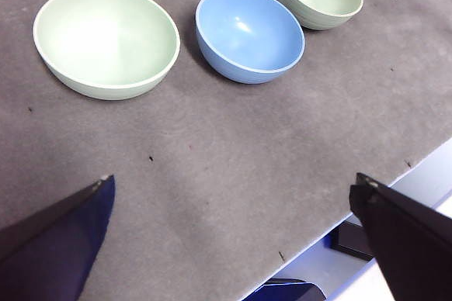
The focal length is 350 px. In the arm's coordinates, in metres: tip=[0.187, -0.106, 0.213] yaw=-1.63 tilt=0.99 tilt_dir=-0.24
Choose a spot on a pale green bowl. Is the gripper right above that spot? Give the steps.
Pale green bowl: at (106, 41)
Going straight down, the gripper lands at: (169, 283)
Offset right in the image ~ -0.100 m
Offset up in the image ~ 0.246 m
Image right, in the arm's axes = (cos(yaw), sin(yaw)) = (cos(-1.63), sin(-1.63)) = (-0.059, -0.998)
Image up, in the arm's axes = (-sin(yaw), cos(yaw)) = (0.998, -0.059)
Move = offset right * image right + offset up * image up = -0.100 * (-0.059, -0.998) + 0.246 * (0.998, -0.059) = (0.251, 0.085) m
Target = tip + move = (0.187, -0.106) + (0.251, 0.085) = (0.438, -0.021) m
Distance to move = sqrt(0.251**2 + 0.085**2) = 0.265 m
Lined up (within 0.02 m)? 0.265 >= 0.02, so no
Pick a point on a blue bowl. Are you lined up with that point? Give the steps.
Blue bowl: at (249, 34)
Going straight down, the gripper lands at: (169, 283)
Offset right in the image ~ 0.073 m
Offset up in the image ~ 0.307 m
Image right, in the arm's axes = (cos(yaw), sin(yaw)) = (cos(-1.63), sin(-1.63)) = (-0.059, -0.998)
Image up, in the arm's axes = (-sin(yaw), cos(yaw)) = (0.998, -0.059)
Move = offset right * image right + offset up * image up = 0.073 * (-0.059, -0.998) + 0.307 * (0.998, -0.059) = (0.302, -0.091) m
Target = tip + move = (0.187, -0.106) + (0.302, -0.091) = (0.489, -0.197) m
Distance to move = sqrt(0.302**2 + (-0.091)**2) = 0.315 m
Lined up (within 0.02 m)? 0.315 >= 0.02, so no
